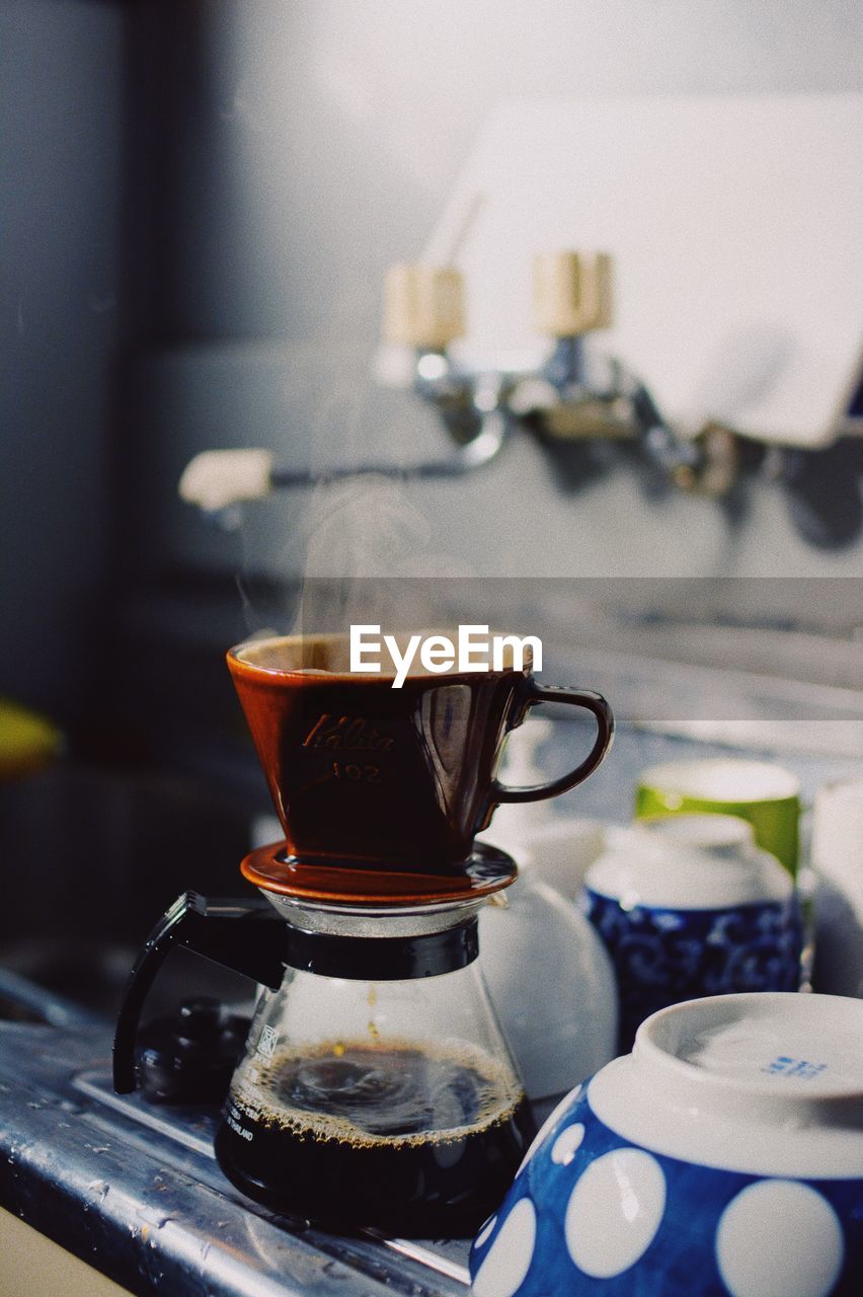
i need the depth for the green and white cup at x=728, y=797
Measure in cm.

93.7 cm

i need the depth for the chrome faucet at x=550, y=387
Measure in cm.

140.2 cm

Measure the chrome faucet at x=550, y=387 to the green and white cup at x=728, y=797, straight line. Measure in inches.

20.9 in

